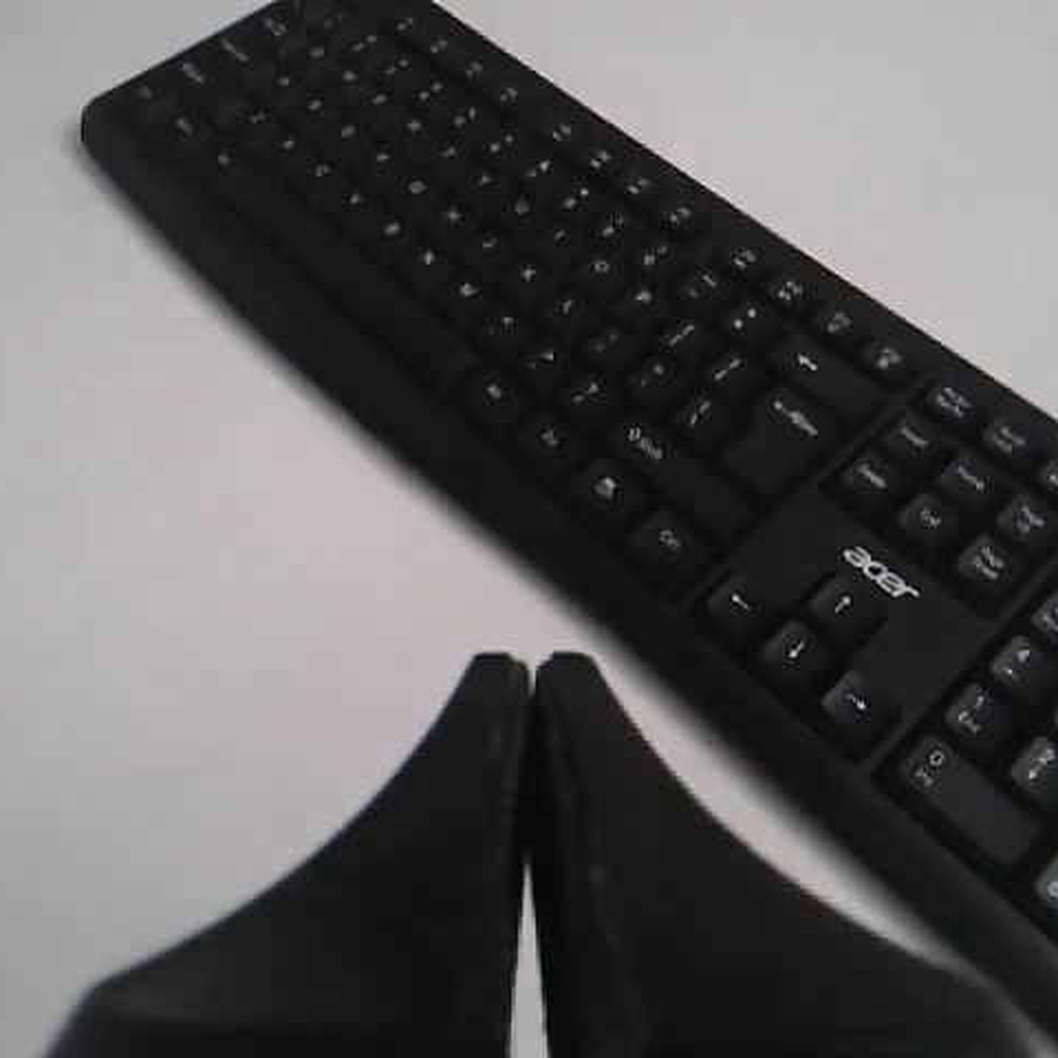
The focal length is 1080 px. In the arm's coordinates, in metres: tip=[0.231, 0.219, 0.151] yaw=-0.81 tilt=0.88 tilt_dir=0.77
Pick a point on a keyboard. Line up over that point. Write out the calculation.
Keyboard: pixel (942, 616)
Going straight down, the gripper lands at: (516, 962)
Gap right in the image ≈ 0.113 m
Gap up in the image ≈ 0.086 m
Image right, in the arm's axes = (cos(yaw), sin(yaw)) = (cos(-0.81), sin(-0.81)) = (0.689, -0.724)
Image up, in the arm's axes = (-sin(yaw), cos(yaw)) = (0.724, 0.689)
Move = gap right · image right + gap up · image up = 0.113 · (0.689, -0.724) + 0.086 · (0.724, 0.689) = (0.140, -0.023) m
New position = tip + move = (0.231, 0.219) + (0.140, -0.023) = (0.371, 0.196) m
Length of the move = √(0.140² + (-0.023)²) = 0.142 m
Lined up before moving (within 0.02 m)? 0.142 ≥ 0.02, so no
